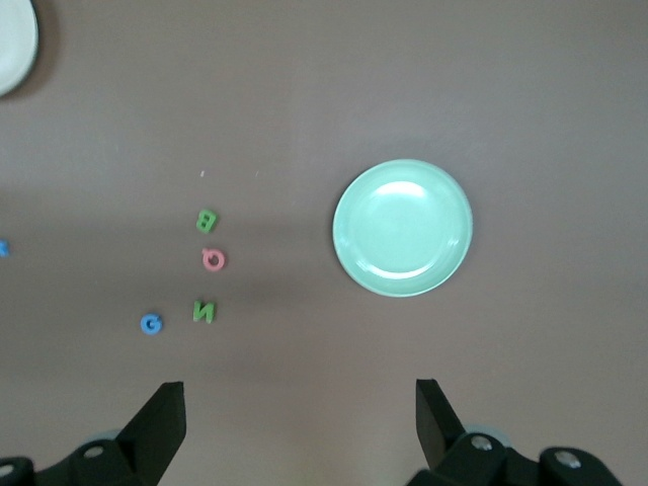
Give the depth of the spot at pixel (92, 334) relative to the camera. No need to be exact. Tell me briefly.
63 centimeters, roughly.
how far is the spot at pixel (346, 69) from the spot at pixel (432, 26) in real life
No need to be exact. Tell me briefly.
Close to 13 centimeters.
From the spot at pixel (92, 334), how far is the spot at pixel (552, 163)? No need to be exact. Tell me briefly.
About 76 centimeters, straight-line.
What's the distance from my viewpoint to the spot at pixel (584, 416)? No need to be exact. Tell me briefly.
Roughly 62 centimeters from the viewpoint.
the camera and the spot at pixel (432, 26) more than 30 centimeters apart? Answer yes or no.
Yes
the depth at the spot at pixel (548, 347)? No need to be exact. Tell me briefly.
Around 61 centimeters.
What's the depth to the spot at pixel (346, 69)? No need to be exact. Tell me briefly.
It's about 56 centimeters away.
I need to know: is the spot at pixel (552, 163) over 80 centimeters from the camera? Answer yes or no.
No
